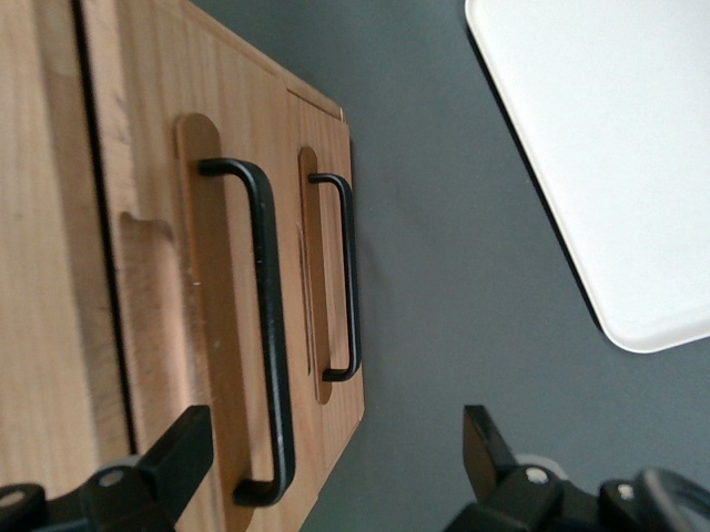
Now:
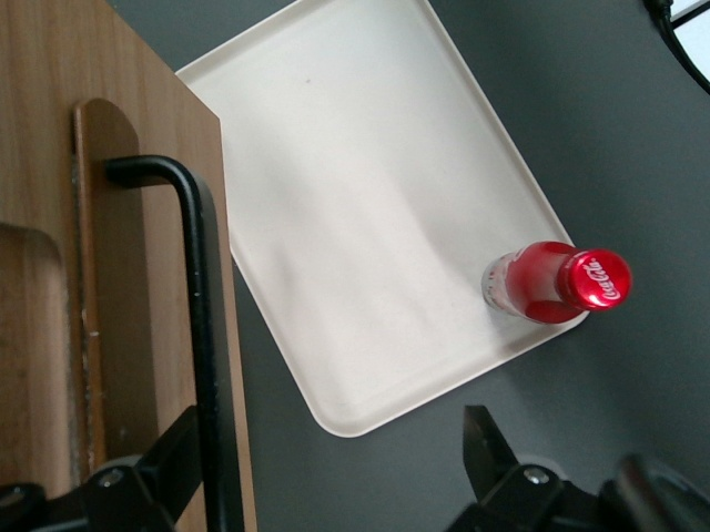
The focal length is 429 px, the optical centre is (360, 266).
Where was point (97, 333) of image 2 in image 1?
moved
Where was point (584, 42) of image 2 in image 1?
out of view
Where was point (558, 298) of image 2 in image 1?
out of view
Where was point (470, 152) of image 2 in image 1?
out of view
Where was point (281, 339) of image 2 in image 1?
[572, 256]
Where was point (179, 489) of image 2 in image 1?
on the gripper
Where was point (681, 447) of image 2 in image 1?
out of view
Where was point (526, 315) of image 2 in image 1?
out of view
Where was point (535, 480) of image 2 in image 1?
on the gripper
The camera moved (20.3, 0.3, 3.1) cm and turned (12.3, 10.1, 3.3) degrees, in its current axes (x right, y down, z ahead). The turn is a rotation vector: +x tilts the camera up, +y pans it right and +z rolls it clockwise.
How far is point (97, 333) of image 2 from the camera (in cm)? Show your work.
Same point in image 1: it moved, so can't triangulate
Estimated depth ≈ 13.1 cm
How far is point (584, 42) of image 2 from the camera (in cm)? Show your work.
Same point in image 1: out of view, so can't triangulate
Estimated depth ≈ 38.1 cm
